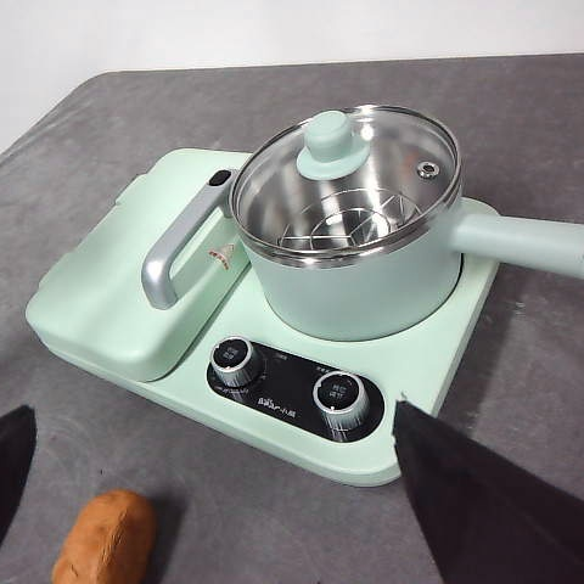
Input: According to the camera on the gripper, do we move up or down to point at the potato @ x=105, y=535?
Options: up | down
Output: down
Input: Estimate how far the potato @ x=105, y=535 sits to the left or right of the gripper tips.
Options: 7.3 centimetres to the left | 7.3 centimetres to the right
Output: 7.3 centimetres to the left
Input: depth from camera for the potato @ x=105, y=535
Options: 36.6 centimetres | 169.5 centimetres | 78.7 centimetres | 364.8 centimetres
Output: 36.6 centimetres
